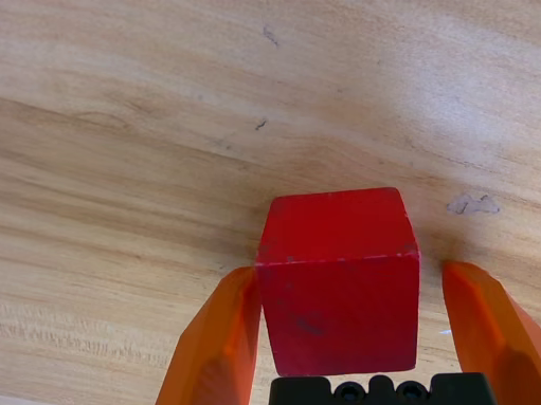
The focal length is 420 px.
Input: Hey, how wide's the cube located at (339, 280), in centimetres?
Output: A grasp on the cube located at (339, 280) requires a jaw opening of about 3.8 cm.
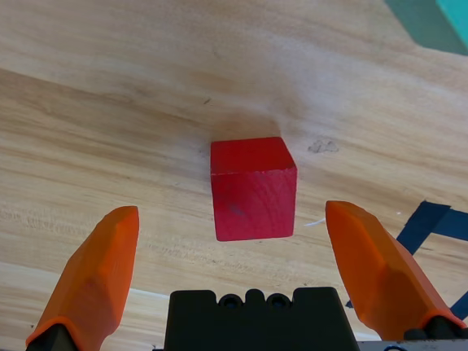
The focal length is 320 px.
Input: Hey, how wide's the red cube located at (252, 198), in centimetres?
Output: A grasp on the red cube located at (252, 198) requires a jaw opening of about 4.0 cm.
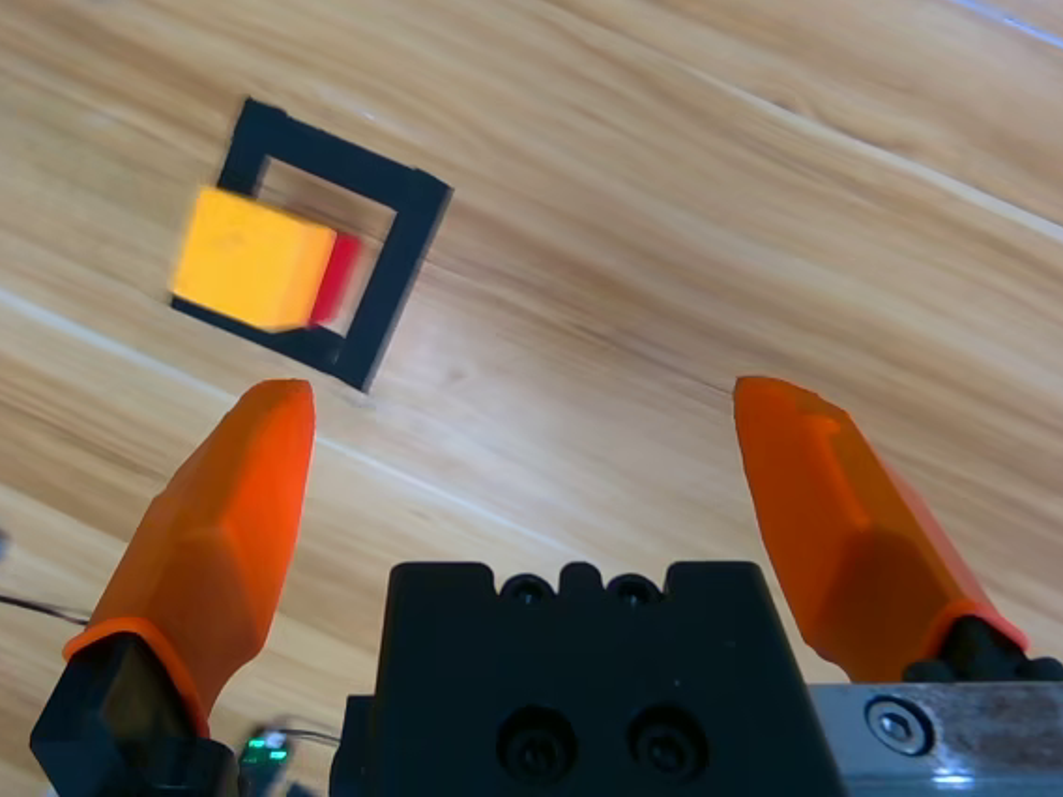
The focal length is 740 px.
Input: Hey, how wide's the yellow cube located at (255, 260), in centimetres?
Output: A grasp on the yellow cube located at (255, 260) requires a jaw opening of about 5.1 cm.
